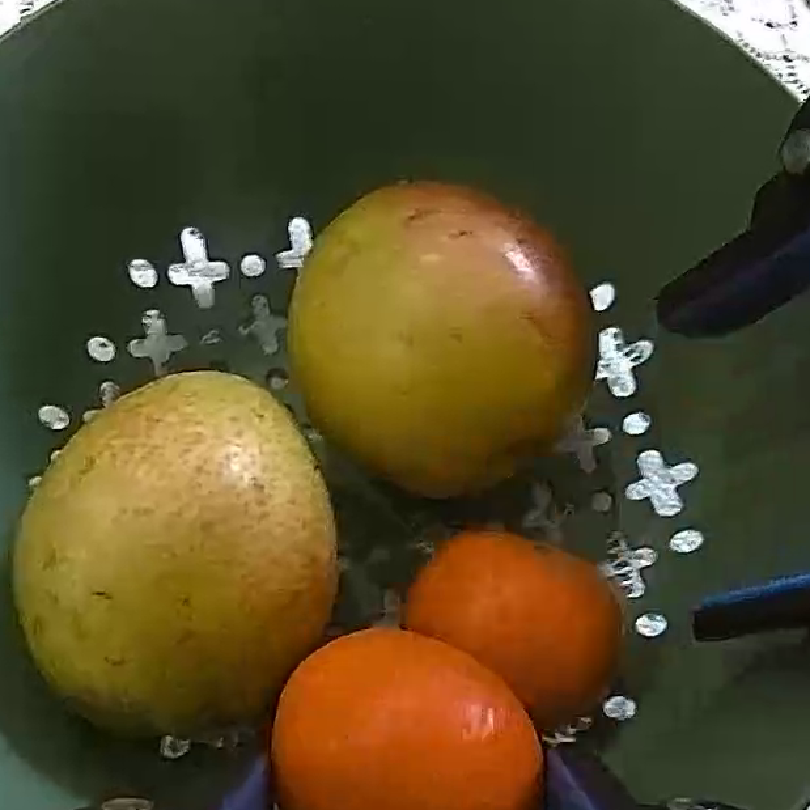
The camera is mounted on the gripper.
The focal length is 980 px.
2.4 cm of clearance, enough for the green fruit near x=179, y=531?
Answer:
No.
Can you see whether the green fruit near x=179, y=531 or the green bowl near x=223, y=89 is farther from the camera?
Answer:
green bowl
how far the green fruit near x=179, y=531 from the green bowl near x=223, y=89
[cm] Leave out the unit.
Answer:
10.5
